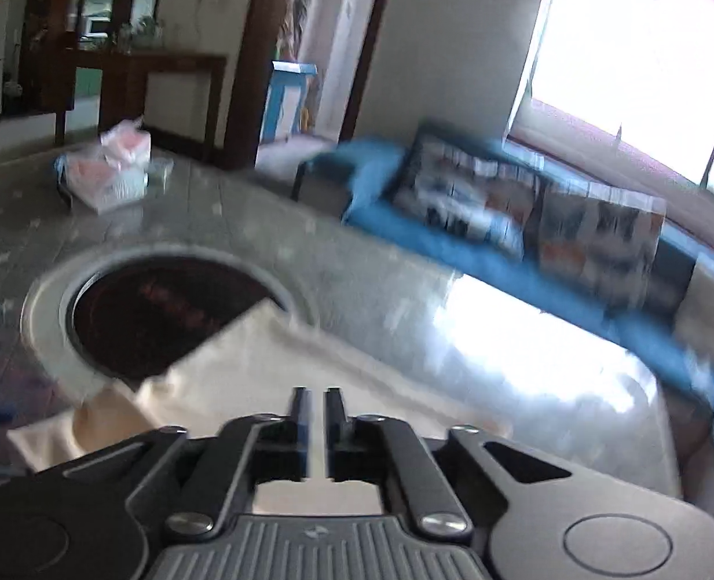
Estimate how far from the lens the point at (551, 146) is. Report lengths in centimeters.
215.0 cm
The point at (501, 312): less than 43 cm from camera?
no
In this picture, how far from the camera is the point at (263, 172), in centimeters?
275.3 cm
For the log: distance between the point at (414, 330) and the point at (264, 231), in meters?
0.268 m
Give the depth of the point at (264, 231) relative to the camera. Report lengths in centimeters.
61.6 cm
